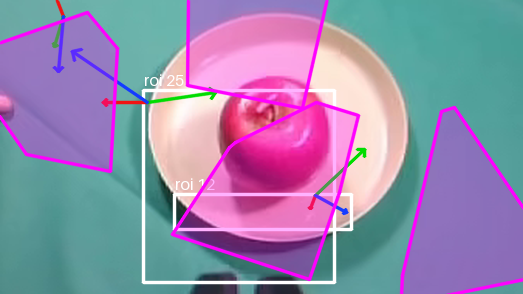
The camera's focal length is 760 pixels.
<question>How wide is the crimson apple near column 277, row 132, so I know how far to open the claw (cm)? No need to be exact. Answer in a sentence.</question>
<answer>Edge to edge, the crimson apple near column 277, row 132 spans 7 cm.</answer>
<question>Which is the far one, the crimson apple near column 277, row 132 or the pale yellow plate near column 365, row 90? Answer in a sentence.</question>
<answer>Of the crimson apple near column 277, row 132 and the pale yellow plate near column 365, row 90, the one sitting further away is the pale yellow plate.</answer>
